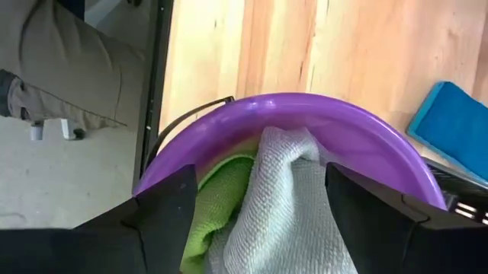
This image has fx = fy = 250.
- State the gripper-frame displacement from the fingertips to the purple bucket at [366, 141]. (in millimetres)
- 55 mm to the right, 7 mm up, 27 mm forward
